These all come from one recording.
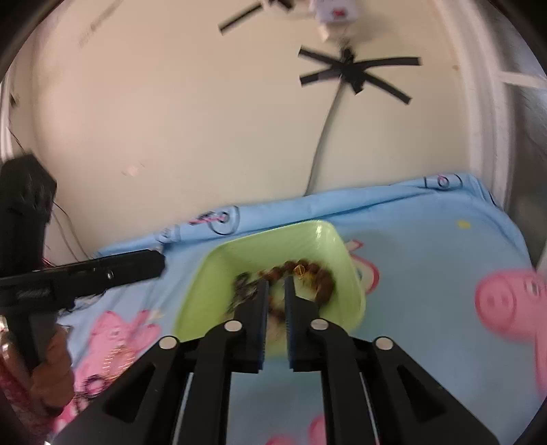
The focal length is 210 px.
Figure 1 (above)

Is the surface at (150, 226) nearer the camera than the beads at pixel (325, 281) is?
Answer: No.
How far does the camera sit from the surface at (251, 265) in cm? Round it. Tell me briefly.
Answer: Depth: 29 cm.
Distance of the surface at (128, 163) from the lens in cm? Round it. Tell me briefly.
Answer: Around 39 cm.
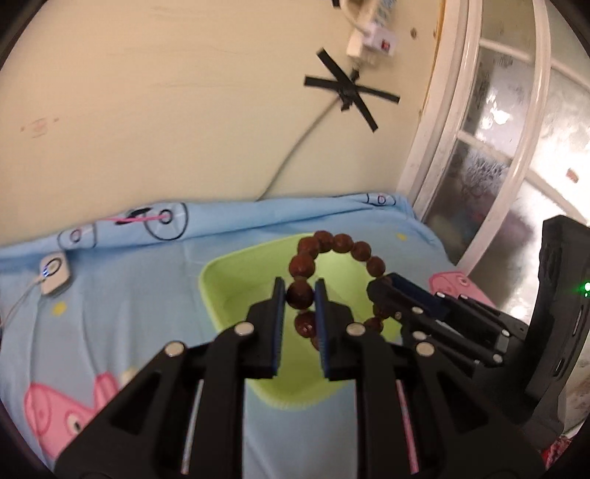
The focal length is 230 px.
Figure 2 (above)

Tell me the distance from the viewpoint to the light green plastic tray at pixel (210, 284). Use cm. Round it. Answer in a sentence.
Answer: The light green plastic tray at pixel (210, 284) sits about 21 cm away.
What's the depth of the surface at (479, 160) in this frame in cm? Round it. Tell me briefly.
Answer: Close to 39 cm.
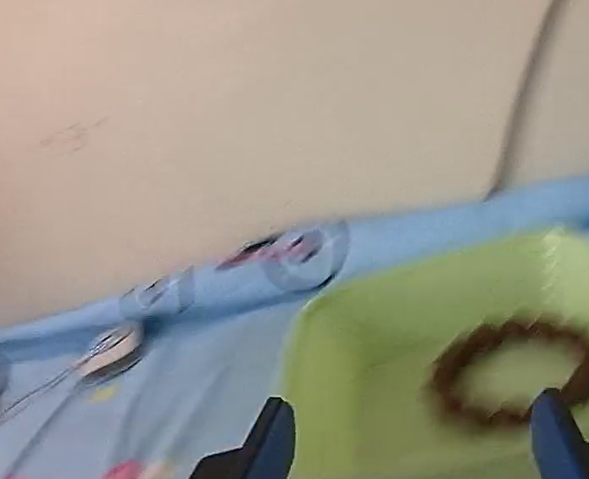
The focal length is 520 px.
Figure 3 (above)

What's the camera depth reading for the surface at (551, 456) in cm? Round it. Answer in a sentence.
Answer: The camera is 9 cm from the surface at (551, 456).
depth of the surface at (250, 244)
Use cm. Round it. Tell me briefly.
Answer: Roughly 47 cm from the viewpoint.
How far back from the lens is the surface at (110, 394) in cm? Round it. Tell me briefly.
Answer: 40 cm.
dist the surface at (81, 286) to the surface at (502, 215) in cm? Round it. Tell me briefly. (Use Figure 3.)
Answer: Close to 45 cm.
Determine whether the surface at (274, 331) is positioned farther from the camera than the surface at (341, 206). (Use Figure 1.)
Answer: No.
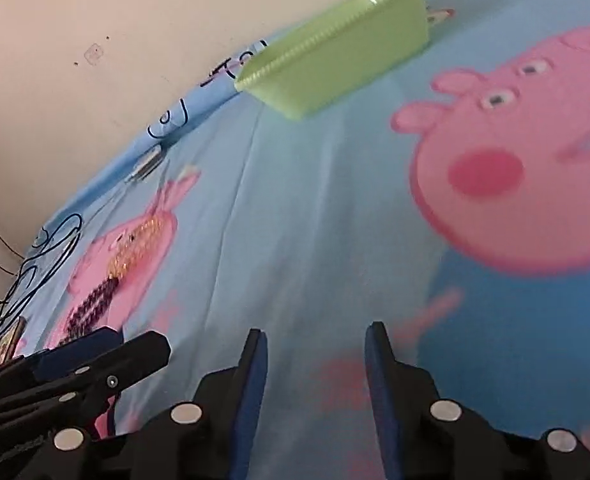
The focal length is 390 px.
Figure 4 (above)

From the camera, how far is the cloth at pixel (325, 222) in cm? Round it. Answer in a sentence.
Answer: I'd estimate 19 cm.
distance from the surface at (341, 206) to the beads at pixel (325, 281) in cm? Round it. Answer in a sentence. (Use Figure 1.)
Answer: The distance is about 17 cm.
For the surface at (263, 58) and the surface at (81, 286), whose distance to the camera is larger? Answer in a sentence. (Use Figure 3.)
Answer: My answer is the surface at (81, 286).
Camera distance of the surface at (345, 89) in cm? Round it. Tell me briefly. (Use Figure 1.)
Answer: 27 cm or so.
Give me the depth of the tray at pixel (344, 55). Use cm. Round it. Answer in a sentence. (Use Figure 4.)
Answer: That's 26 cm.
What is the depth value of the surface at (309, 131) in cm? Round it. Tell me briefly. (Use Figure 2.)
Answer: 35 cm from the camera.
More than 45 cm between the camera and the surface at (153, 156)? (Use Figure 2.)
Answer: No.
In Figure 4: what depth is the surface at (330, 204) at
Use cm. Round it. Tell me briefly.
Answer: Close to 19 cm.
